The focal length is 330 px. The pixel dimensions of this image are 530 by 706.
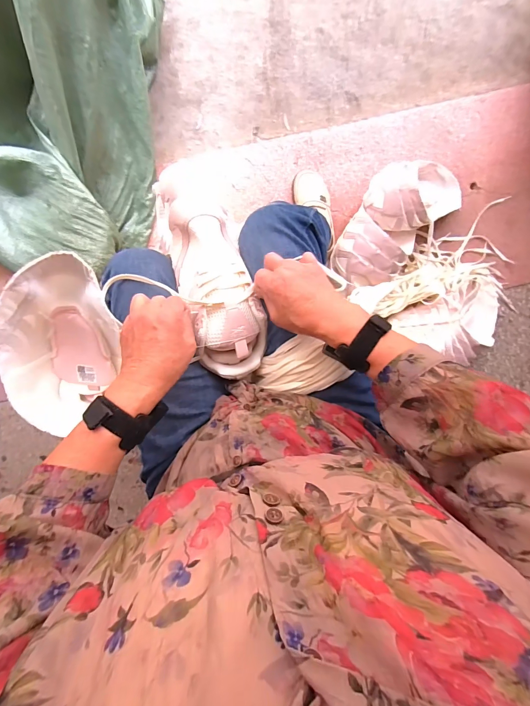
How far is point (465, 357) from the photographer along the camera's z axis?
2.623 ft

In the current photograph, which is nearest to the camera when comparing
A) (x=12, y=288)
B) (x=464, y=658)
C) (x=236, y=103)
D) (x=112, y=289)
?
(x=464, y=658)

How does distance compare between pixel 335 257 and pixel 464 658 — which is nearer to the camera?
pixel 464 658

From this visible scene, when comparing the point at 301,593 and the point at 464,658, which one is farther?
the point at 301,593

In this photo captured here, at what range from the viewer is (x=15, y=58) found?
0.618 m

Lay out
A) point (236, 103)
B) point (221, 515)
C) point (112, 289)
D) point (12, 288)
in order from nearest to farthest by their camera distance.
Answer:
point (221, 515), point (12, 288), point (112, 289), point (236, 103)

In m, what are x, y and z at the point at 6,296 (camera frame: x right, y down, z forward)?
(-0.272, -0.060, 0.343)

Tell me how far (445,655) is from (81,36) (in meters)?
0.957

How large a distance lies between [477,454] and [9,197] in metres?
1.020

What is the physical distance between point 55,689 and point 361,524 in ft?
0.569

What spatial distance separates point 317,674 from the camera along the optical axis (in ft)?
0.459

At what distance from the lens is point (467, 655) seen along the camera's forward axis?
0.142m

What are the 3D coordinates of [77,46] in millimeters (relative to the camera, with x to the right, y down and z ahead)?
(-351, -575, 612)

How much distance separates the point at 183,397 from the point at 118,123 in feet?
2.233

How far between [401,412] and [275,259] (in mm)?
216

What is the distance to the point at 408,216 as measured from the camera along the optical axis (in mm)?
729

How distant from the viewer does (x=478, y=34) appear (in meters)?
0.851

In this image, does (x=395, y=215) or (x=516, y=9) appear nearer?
(x=395, y=215)

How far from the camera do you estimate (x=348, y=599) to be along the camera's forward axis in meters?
0.158

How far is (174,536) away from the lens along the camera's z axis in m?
0.213

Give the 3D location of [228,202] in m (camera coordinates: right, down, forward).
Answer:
(-0.094, -0.387, 0.837)

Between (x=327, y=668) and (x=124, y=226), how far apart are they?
0.908 m

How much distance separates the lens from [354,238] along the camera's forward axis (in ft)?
2.429
